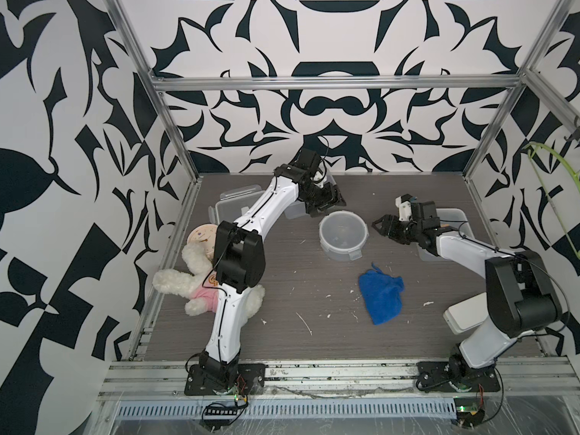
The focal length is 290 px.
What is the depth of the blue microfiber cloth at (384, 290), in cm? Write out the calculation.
Actual size ~ 12.7 cm
Endpoints: (364, 297), (403, 284)
Size in pixels = sqrt((403 - 364)**2 + (297 - 284)**2) = 41 px
Distance from the camera = focal length * actual size / size in pixels = 290 * 12.7 / 41 = 89.8 cm
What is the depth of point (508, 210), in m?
1.021
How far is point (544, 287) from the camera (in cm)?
48.5
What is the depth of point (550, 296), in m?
0.485
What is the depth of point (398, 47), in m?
0.882
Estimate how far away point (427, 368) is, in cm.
76.2
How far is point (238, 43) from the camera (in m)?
0.861
